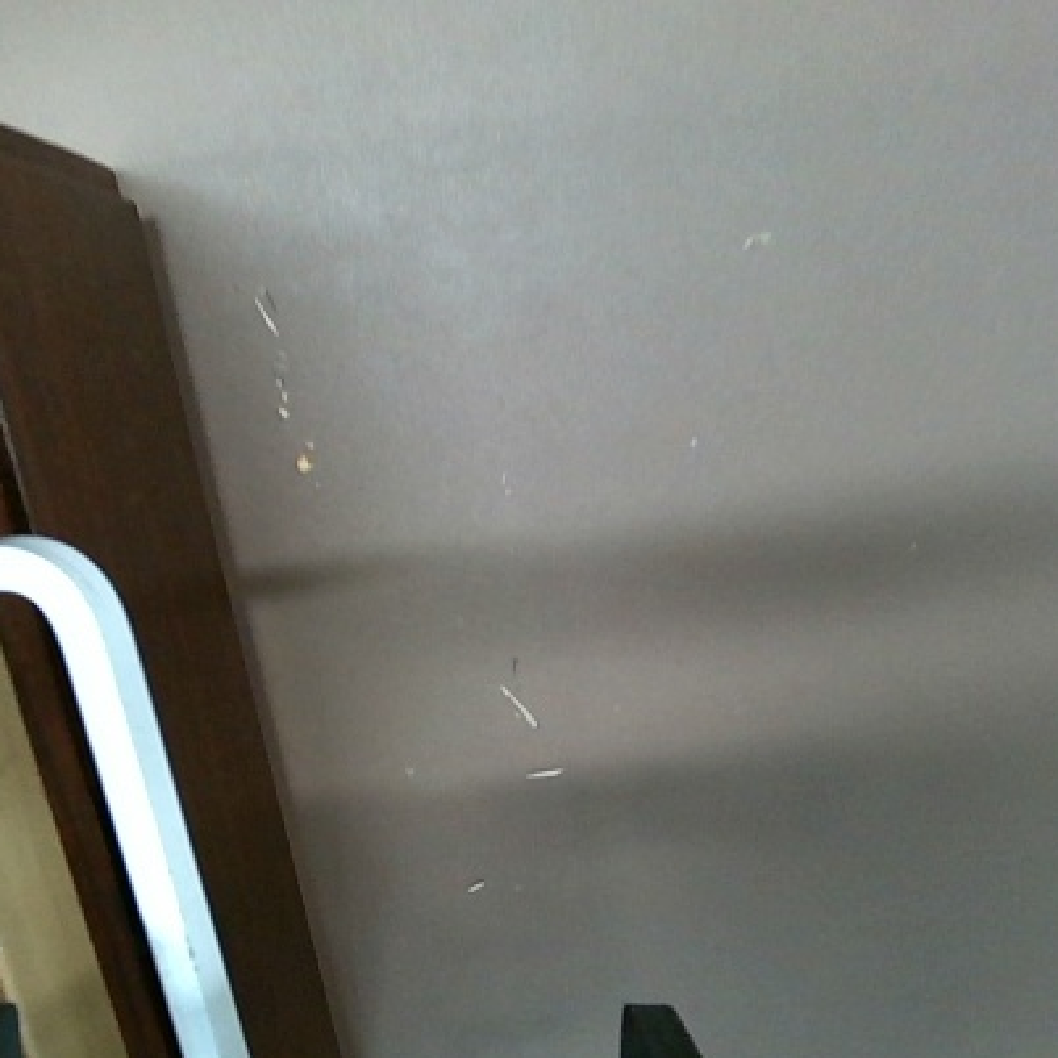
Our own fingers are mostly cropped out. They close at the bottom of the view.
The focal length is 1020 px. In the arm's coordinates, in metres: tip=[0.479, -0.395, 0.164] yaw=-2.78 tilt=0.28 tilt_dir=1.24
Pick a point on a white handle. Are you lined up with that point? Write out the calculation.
White handle: pixel (38, 567)
Where the gripper would land: (449, 681)
Gap right in the picture ≈ -0.052 m
Gap up in the picture ≈ 0.071 m
Picture right, in the arm's axes = (cos(yaw), sin(yaw)) = (cos(-2.78), sin(-2.78)) = (-0.935, -0.354)
Picture up, in the arm's axes = (-sin(yaw), cos(yaw)) = (0.354, -0.935)
Move = gap right × picture right + gap up × picture up = -0.052 × (-0.935, -0.354) + 0.071 × (0.354, -0.935) = (0.074, -0.048) m
Target = tip + move = (0.479, -0.395) + (0.074, -0.048) = (0.553, -0.443) m
Distance to move = √(0.074² + (-0.048)²) = 0.088 m
Lined up (within 0.02 m)? 0.088 ≥ 0.02, so no
